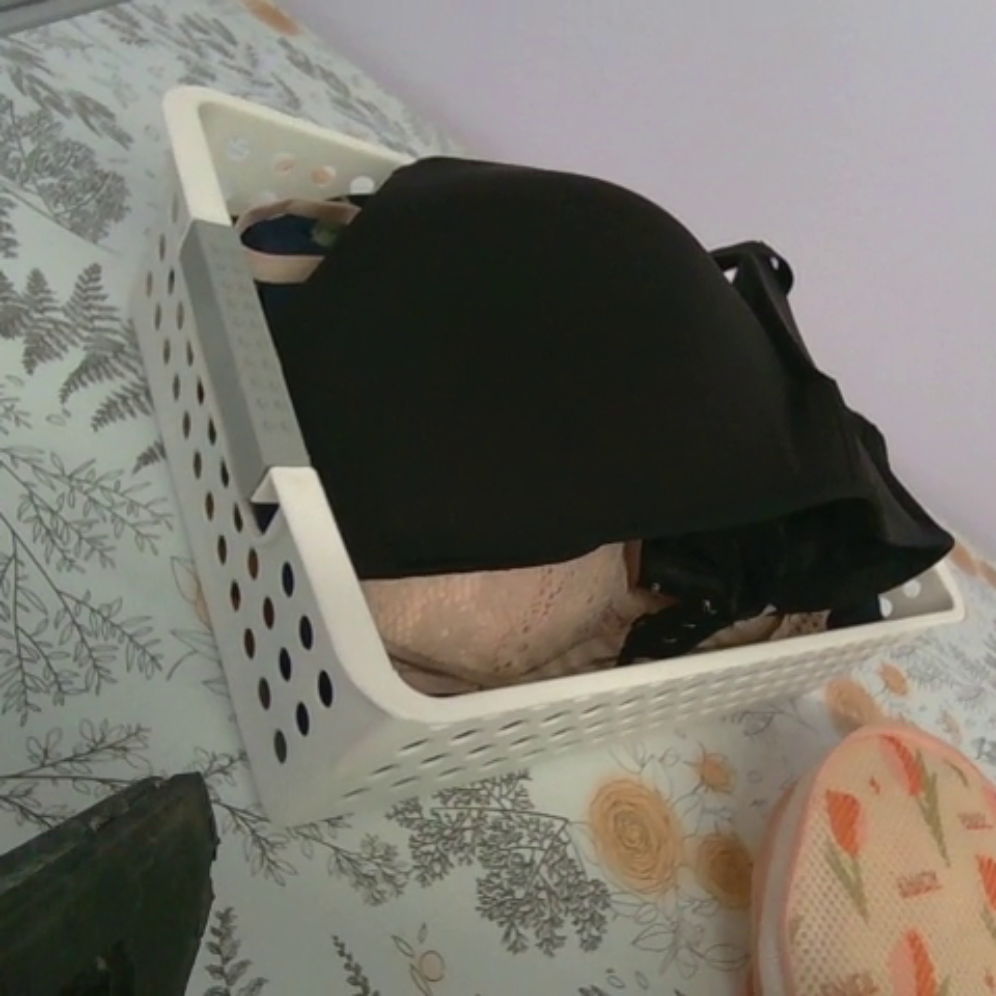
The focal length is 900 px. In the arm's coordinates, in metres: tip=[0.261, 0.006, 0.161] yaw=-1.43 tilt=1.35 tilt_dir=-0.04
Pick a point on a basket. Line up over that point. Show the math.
Basket: pixel (353, 741)
Spot straight below the gripper: below the image
Gap right in the image ~ 0.001 m
Gap up in the image ~ 0.062 m
Image right, in the arm's axes = (cos(yaw), sin(yaw)) = (cos(-1.43), sin(-1.43)) = (0.140, -0.990)
Image up, in the arm's axes = (-sin(yaw), cos(yaw)) = (0.990, 0.140)
Move = gap right * image right + gap up * image up = 0.001 * (0.140, -0.990) + 0.062 * (0.990, 0.140) = (0.062, 0.008) m
Target = tip + move = (0.261, 0.006) + (0.062, 0.008) = (0.323, 0.014) m
Distance to move = sqrt(0.062**2 + 0.008**2) = 0.063 m
Lined up before the move (within 0.02 m)? 0.063 >= 0.02, so no
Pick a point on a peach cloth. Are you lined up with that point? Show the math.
Peach cloth: pixel (903, 872)
Spot straight below the gripper: below the image
Gap right in the image ~ 0.203 m
Gap up in the image ~ 0.097 m
Image right, in the arm's axes = (cos(yaw), sin(yaw)) = (cos(-1.43), sin(-1.43)) = (0.140, -0.990)
Image up, in the arm's axes = (-sin(yaw), cos(yaw)) = (0.990, 0.140)
Move = gap right * image right + gap up * image up = 0.203 * (0.140, -0.990) + 0.097 * (0.990, 0.140) = (0.124, -0.187) m
Target = tip + move = (0.261, 0.006) + (0.124, -0.187) = (0.385, -0.181) m
Distance to move = sqrt(0.124**2 + (-0.187)**2) = 0.224 m
Lined up (within 0.02 m)? 0.224 >= 0.02, so no
